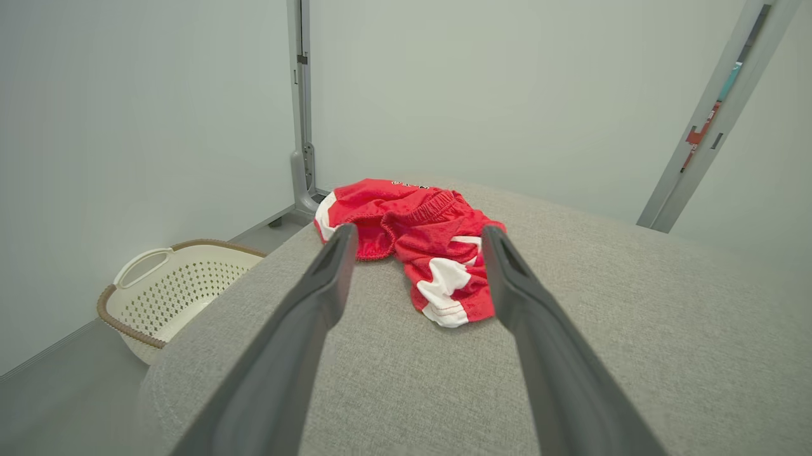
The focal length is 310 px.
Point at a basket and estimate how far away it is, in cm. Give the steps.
Position in the image: (168, 287)
Edges: (119, 332), (216, 240)
Apparent span = √((216 − 119)² + (332 − 240)²) = 134 px
True span ≈ 24.3 cm
Depth = focal length × true span ÷ apparent span = 310 × 24.3 ÷ 134 = 56.2 cm
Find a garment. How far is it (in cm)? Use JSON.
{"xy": [419, 243], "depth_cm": 29.4}
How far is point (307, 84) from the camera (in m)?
0.918
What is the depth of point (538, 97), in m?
0.718
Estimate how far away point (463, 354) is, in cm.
24.0
